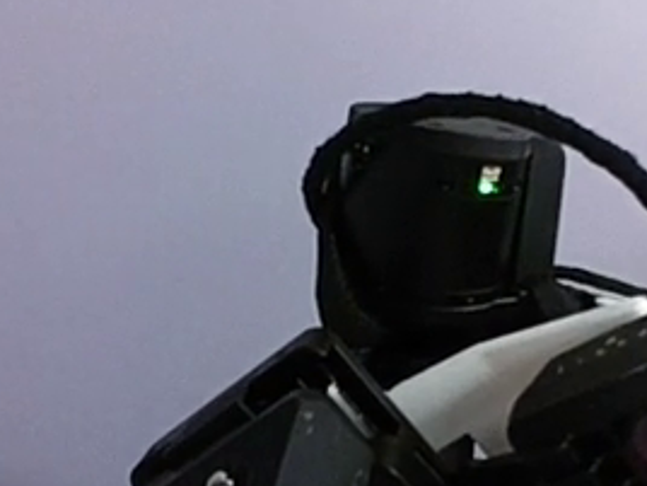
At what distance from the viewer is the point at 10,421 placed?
0.833 metres

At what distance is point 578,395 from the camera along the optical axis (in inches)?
5.68

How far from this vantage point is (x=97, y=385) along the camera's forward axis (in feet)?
2.592

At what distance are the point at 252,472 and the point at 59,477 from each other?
29.73 inches

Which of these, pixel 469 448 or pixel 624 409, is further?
pixel 469 448

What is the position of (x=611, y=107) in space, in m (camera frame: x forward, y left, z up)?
(0.614, -0.224, 0.109)

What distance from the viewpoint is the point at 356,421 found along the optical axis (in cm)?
17.4

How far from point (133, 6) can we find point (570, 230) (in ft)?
1.409

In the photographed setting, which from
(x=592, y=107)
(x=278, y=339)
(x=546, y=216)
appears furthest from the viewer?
(x=278, y=339)

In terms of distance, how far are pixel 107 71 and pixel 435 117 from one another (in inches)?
22.08

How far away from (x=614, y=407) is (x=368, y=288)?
10.5cm

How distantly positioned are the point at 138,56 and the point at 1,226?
227 millimetres

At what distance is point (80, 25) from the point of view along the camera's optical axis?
73.3 centimetres

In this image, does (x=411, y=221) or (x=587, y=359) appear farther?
(x=411, y=221)

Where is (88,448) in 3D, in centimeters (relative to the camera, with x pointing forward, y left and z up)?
(80.7, 24.5, -20.6)

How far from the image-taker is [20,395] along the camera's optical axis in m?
0.823

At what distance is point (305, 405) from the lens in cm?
15.7

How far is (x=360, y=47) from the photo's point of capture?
66.4 cm

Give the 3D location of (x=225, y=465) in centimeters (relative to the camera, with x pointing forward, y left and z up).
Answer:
(16.0, 2.0, -4.4)

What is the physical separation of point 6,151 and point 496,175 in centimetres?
66.4

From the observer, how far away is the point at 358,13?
2.166 feet

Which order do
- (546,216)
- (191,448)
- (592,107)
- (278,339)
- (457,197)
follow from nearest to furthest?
(191,448)
(457,197)
(546,216)
(592,107)
(278,339)

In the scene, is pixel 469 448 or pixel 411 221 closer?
pixel 469 448
